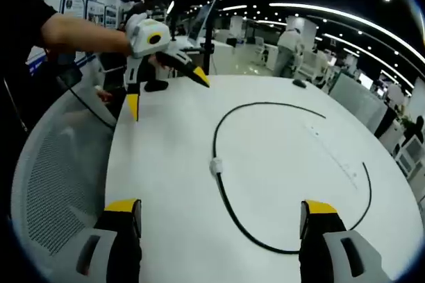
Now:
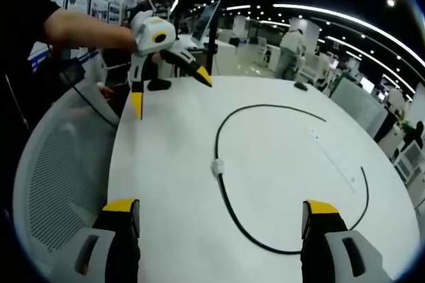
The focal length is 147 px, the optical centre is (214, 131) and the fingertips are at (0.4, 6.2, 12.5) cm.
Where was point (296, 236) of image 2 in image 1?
[296, 235]
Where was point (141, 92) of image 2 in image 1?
[137, 94]
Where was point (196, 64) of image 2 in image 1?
[193, 65]
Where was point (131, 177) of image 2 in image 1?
[130, 178]
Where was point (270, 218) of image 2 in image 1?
[272, 215]
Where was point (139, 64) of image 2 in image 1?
[135, 67]
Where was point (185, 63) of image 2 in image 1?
[181, 64]
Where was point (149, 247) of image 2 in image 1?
[150, 247]
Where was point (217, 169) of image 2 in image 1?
[215, 168]
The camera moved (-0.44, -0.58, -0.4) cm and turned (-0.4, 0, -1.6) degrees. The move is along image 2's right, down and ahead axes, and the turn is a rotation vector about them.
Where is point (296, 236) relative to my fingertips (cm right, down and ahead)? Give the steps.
Match in image 1: (296, 235)
Lens distortion: too large to triangulate
Depth ≈ 18.7 cm
Right of the camera ≈ 15.2 cm
Down from the camera ≈ 19.3 cm
From the fingertips = (right, down, depth) − fingertips = (15.2, 19.3, 18.7) − (0.4, 6.2, 12.5) = (14.8, 13.1, 6.2) cm
If I closed now, would that point be between the fingertips? no
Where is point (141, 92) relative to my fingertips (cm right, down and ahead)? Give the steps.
Match in image 1: (137, 94)
Lens distortion: too large to triangulate
Depth ≈ 23.5 cm
Right of the camera ≈ -13.1 cm
Down from the camera ≈ -7.0 cm
From the fingertips = (right, down, depth) − fingertips = (-13.1, -7.0, 23.5) − (0.4, 6.2, 12.5) = (-13.5, -13.2, 11.0) cm
If I closed now, would that point be between the fingertips? no
